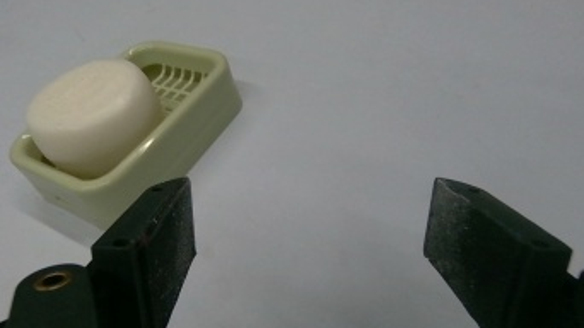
The segment joining the round cream-white soap bar at pixel (94,111) and the soap dish at pixel (188,74) has a length of 8.5cm.
The true width of the round cream-white soap bar at pixel (94,111) is 6.4cm.
The soap dish at pixel (188,74) lies at roughly 25.0cm from the camera.
